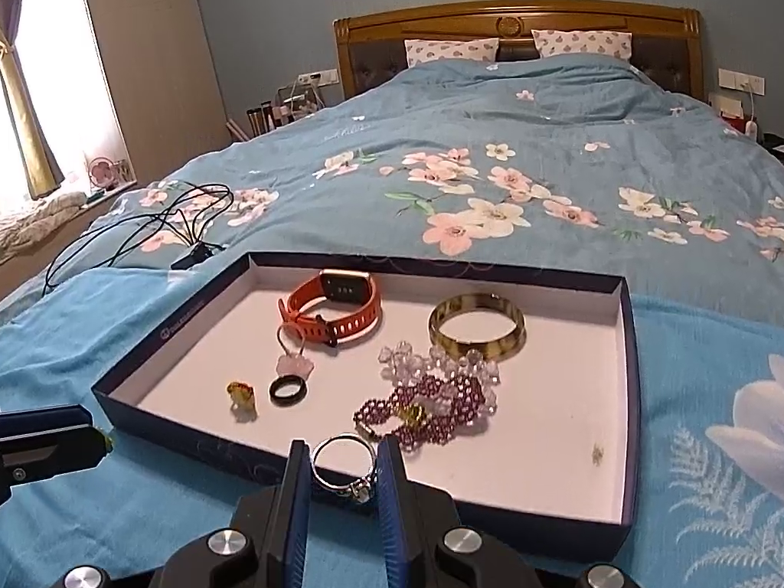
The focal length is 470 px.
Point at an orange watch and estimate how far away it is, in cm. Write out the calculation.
Pixel: (339, 287)
Edge pixels: (295, 326), (375, 283)
Size in pixels = sqrt((375 - 295)^2 + (326 - 283)^2) = 91 px
Real size: about 6.5 cm
Depth = focal length * real size / size in pixels = 470 * 6.5 / 91 = 33.6 cm
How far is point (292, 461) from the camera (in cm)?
11.1
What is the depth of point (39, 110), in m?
1.938
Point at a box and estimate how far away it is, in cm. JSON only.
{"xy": [548, 477], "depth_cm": 19.5}
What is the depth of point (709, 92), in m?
1.374
